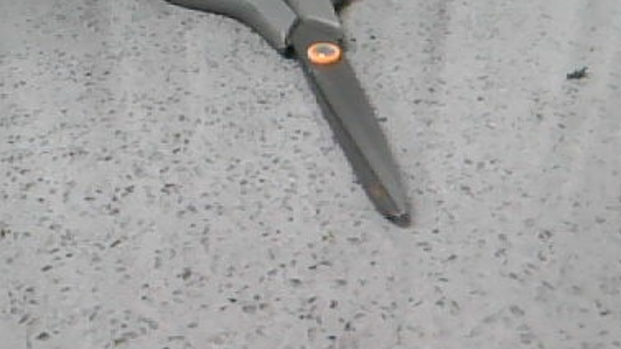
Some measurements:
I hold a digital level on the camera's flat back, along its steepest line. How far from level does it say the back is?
54 degrees.
